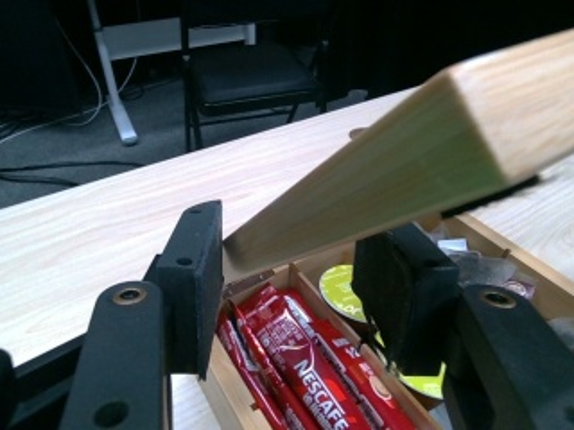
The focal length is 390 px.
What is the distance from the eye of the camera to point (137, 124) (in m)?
1.828

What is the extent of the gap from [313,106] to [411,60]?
499 millimetres

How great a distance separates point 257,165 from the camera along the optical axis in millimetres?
487

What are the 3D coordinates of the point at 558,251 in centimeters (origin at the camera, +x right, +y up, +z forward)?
(26.1, -3.6, 39.4)

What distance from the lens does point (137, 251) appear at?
1.199 ft

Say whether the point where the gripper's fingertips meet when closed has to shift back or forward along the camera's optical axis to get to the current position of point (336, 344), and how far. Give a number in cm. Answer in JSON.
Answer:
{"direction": "forward", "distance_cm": 10.3}

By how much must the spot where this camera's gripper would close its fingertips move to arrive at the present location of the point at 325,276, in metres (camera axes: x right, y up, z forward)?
(0.023, -0.033, 0.142)

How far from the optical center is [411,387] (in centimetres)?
20.5

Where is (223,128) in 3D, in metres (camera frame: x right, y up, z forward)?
(-0.289, 0.392, 1.740)

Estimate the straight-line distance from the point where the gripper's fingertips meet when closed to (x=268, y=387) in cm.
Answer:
12.8

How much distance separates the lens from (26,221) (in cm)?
38.9

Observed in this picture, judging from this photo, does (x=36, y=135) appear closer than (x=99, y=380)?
No

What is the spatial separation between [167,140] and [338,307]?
5.400 ft

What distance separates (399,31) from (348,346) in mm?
1543

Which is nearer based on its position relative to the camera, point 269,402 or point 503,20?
point 269,402

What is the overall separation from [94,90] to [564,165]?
6.622 feet

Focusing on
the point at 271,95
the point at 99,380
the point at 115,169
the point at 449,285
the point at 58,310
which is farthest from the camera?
the point at 115,169

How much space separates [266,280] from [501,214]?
1.002ft

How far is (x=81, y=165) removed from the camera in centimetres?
154.4

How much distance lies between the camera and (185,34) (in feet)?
3.436

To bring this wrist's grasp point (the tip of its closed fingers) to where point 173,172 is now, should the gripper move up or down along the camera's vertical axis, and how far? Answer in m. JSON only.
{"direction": "up", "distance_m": 0.059}

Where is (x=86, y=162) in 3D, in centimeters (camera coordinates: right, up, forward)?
(-83.8, 22.2, 156.9)

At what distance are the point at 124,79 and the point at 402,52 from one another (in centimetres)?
135.9

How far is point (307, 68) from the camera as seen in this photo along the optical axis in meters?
1.295

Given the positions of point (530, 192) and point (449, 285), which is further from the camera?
point (530, 192)

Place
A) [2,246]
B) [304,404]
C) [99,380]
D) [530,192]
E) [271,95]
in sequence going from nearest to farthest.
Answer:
1. [99,380]
2. [304,404]
3. [2,246]
4. [530,192]
5. [271,95]

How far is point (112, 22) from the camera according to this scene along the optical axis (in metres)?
1.972
